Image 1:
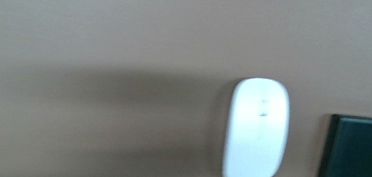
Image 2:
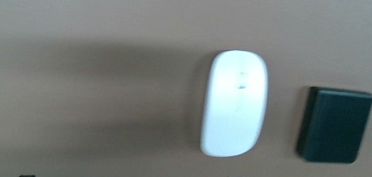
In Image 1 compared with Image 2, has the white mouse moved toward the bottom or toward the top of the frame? Toward the bottom.
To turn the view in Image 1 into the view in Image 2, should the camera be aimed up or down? Down.
